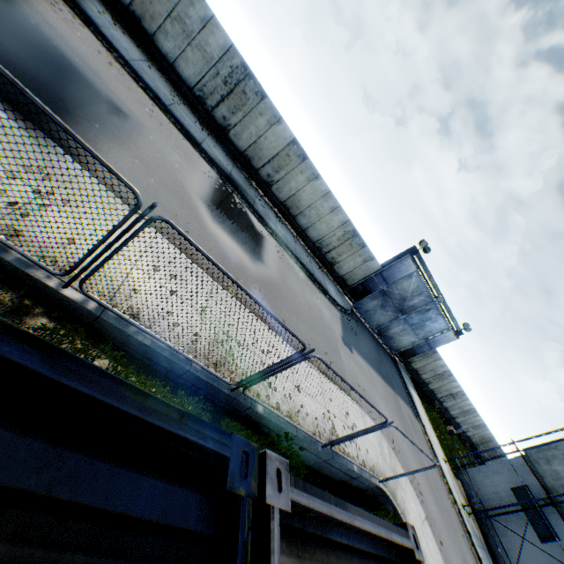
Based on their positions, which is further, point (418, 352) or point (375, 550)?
point (418, 352)

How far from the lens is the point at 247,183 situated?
617 inches

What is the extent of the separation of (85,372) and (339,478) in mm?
10590

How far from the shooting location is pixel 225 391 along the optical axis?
20.0 feet

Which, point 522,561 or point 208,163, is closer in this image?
point 208,163

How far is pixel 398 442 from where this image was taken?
1487 centimetres

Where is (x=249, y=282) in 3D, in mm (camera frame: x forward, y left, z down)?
(10203, 1164, 16)

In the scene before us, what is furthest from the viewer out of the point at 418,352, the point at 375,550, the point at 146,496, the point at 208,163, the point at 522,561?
the point at 418,352

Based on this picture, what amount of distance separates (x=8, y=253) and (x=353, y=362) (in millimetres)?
14839

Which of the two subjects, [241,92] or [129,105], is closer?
[129,105]

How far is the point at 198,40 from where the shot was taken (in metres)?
12.9

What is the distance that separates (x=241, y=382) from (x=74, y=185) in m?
5.23

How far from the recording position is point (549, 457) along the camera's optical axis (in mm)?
19609

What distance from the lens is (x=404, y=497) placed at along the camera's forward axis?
11258 millimetres

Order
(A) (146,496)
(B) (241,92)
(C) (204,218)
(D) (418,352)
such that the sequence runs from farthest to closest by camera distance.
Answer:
(D) (418,352) → (B) (241,92) → (C) (204,218) → (A) (146,496)

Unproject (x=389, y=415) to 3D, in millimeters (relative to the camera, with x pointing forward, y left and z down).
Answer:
(15969, -6063, 7560)

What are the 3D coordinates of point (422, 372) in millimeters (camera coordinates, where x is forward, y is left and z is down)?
(29391, -14649, 9414)

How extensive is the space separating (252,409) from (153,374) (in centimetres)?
243

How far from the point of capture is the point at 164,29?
12586 millimetres

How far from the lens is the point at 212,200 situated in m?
11.2

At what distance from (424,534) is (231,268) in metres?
12.7

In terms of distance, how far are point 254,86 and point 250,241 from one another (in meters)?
8.05

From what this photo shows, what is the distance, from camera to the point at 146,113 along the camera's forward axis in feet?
34.0
